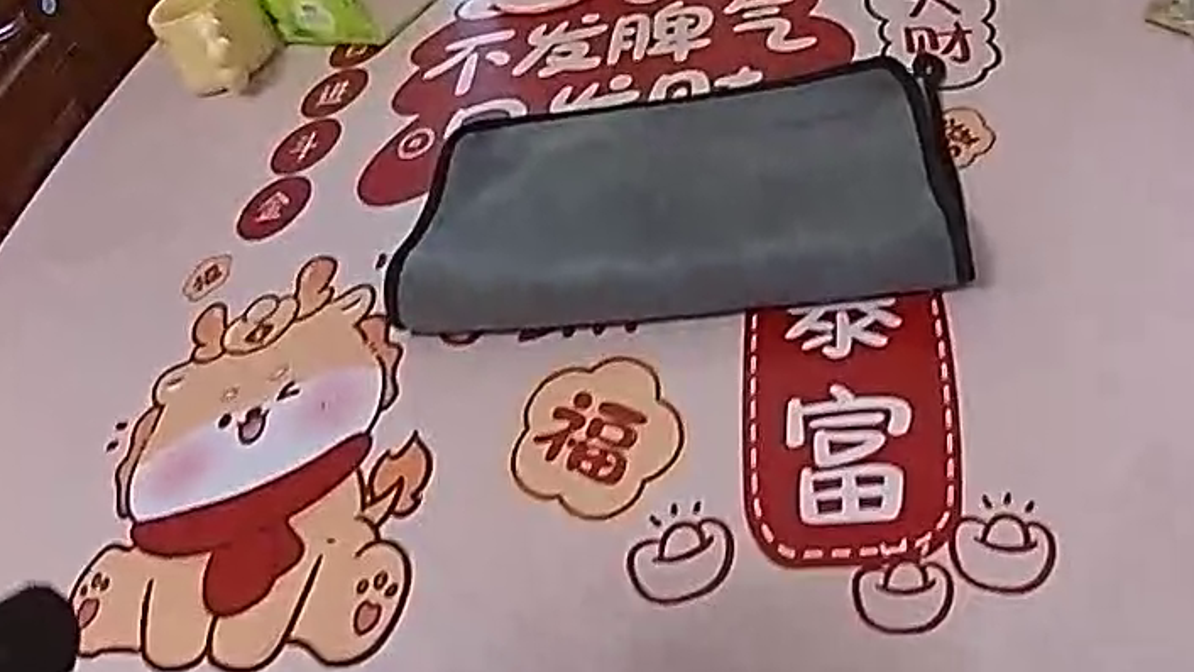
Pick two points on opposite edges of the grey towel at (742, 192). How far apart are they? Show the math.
Real span ≈ 30.0 cm
Endpoints: (417, 228), (955, 169)
Span in pixels = √((955 − 417)² + (228 − 169)²) = 541 px
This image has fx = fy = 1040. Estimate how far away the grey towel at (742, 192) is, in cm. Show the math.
Depth = focal length × real span ÷ span in pixels = 1040 × 30.0 ÷ 541 = 57.7 cm
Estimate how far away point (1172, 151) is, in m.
0.528
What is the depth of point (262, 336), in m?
0.576
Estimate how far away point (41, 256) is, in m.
0.707
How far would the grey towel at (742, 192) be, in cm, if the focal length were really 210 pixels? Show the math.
Depth = focal length × real span ÷ span in pixels = 210 × 30.0 ÷ 541 = 11.6 cm
